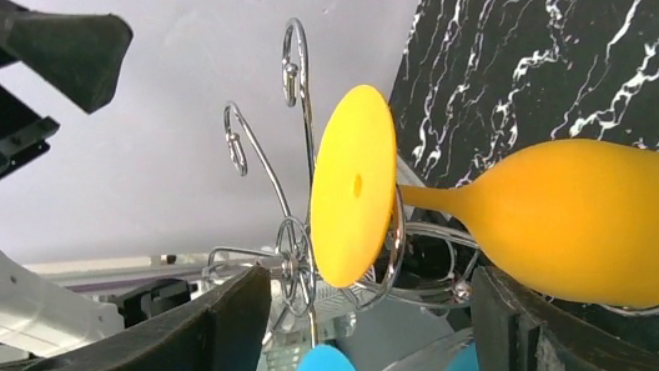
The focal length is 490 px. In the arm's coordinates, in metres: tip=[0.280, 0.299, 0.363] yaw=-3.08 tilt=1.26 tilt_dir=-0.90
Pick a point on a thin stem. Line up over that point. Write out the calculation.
Thin stem: pixel (433, 204)
Where the gripper would land: (605, 260)
Gap right in the picture ≈ -0.035 m
Gap up in the picture ≈ 0.023 m
Picture right, in the arm's axes = (cos(yaw), sin(yaw)) = (cos(-3.08), sin(-3.08)) = (-0.998, -0.062)
Picture up, in the arm's axes = (-sin(yaw), cos(yaw)) = (0.062, -0.998)
Move = gap right × picture right + gap up × picture up = -0.035 × (-0.998, -0.062) + 0.023 × (0.062, -0.998) = (0.036, -0.021) m
New position = tip + move = (0.280, 0.299) + (0.036, -0.021) = (0.316, 0.278) m
Length of the move = √(0.036² + (-0.021)²) = 0.042 m
Lined up before moving (within 0.02 m)? 0.042 ≥ 0.02, so no
